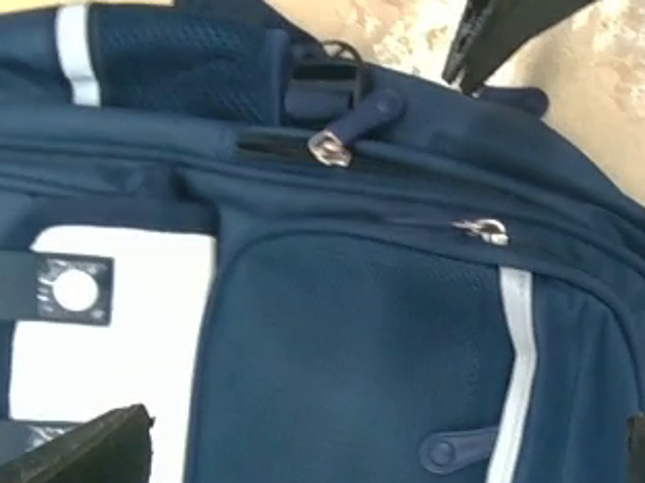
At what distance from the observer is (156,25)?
0.33m

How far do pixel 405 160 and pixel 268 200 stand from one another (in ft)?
0.17

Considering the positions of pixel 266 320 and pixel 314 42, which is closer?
pixel 266 320

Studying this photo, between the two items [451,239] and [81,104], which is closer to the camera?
[451,239]

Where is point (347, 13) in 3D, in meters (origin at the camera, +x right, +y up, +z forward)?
(0.012, 0.100, 0.364)

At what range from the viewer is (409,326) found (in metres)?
0.27

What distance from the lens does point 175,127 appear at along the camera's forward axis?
0.32 metres

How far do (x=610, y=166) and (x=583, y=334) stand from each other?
99mm

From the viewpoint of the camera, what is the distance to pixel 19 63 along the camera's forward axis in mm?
336

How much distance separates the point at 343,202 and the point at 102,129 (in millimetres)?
98

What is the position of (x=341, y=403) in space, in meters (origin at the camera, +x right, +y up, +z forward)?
(0.007, -0.055, 0.274)

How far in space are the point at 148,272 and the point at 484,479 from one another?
13.9cm

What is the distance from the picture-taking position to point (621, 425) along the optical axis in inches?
9.91

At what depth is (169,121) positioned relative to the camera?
0.32 meters

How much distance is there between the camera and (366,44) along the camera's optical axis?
36.1 cm

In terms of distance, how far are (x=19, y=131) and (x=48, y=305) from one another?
0.07m

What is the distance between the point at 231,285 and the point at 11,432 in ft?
0.29

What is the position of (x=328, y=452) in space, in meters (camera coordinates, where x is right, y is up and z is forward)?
(0.002, -0.072, 0.273)

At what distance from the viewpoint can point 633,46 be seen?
331 millimetres

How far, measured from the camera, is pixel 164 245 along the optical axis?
0.30m

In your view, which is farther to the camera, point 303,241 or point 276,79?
point 276,79
